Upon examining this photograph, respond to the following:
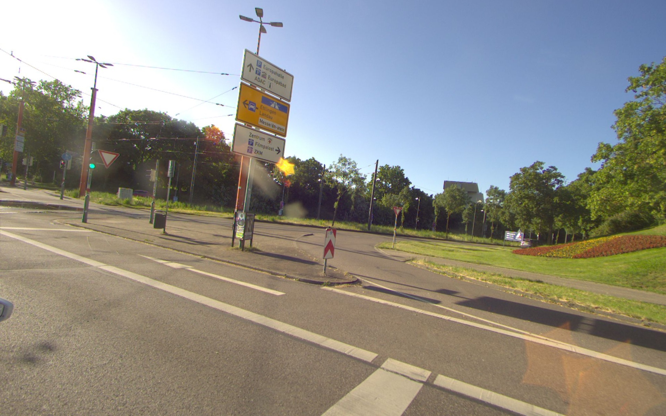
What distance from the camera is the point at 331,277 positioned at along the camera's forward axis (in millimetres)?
8847

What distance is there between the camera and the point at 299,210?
224ft

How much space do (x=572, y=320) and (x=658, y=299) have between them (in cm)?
917

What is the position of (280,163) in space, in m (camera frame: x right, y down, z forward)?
(-1.98, -1.89, 12.54)

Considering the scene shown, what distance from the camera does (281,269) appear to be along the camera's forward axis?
9.17 meters

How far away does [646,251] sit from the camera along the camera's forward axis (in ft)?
69.4

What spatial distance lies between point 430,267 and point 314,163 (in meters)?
57.2

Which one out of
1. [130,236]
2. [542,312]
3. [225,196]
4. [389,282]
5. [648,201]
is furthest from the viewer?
[225,196]

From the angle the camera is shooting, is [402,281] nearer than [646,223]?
Yes

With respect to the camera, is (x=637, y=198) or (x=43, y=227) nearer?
(x=43, y=227)

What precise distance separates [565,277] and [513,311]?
41.1 ft

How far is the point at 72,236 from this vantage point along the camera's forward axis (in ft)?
36.8

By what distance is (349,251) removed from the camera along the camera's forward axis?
17.8 metres

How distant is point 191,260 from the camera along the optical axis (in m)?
9.45

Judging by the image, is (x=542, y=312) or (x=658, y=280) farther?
(x=658, y=280)

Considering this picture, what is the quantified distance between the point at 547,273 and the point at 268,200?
53.1 m

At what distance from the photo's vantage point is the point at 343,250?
1836cm

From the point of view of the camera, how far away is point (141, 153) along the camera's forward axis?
2125 inches

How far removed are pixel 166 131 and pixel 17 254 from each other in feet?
168

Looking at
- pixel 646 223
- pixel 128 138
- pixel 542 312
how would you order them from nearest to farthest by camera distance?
pixel 542 312
pixel 646 223
pixel 128 138

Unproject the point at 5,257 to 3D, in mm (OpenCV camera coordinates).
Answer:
(-6627, 771, 6888)

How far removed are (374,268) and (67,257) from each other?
891cm

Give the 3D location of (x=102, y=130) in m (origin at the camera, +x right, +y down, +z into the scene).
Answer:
(-33.22, -11.94, 49.05)
